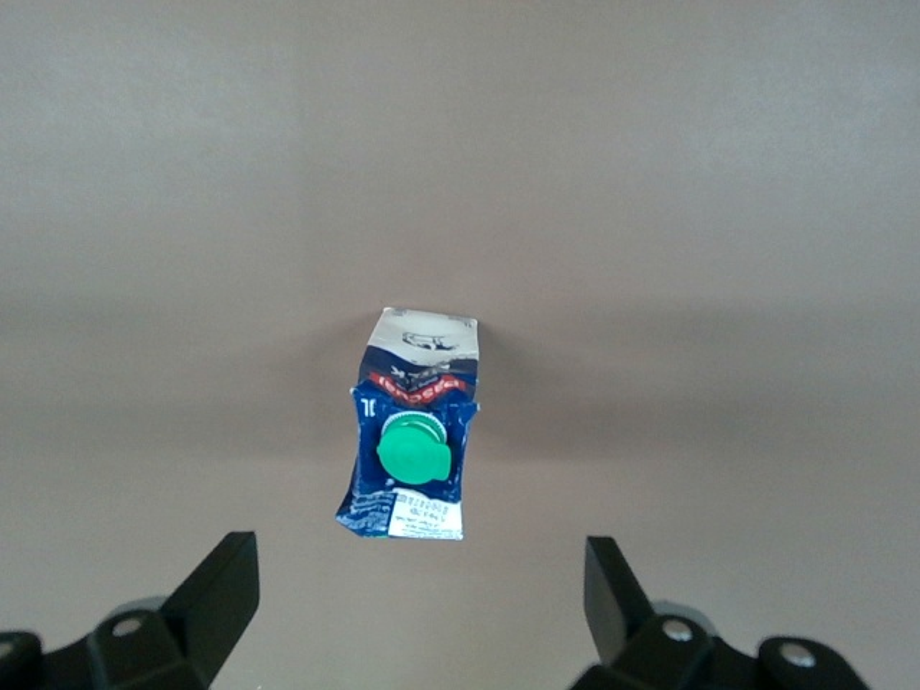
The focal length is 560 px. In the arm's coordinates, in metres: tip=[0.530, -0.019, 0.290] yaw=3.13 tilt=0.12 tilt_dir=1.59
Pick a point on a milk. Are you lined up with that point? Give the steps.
Milk: pixel (410, 433)
Spot straight below the gripper: (437, 419)
Offset right in the picture ≈ -0.012 m
Offset up in the picture ≈ -0.004 m
Picture right, in the arm's axes = (cos(yaw), sin(yaw)) = (cos(3.13), sin(3.13)) = (-1.000, 0.012)
Picture up, in the arm's axes = (-sin(yaw), cos(yaw)) = (-0.012, -1.000)
Move = offset right * picture right + offset up * picture up = -0.012 * (-1.000, 0.012) + (-0.004) * (-0.012, -1.000) = (0.012, 0.004) m
Goal = tip + move = (0.530, -0.019) + (0.012, 0.004) = (0.542, -0.015) m
Length of the move = sqrt(0.012^2 + 0.004^2) = 0.013 m
Lined up (within 0.02 m)? 0.013 < 0.02, so yes
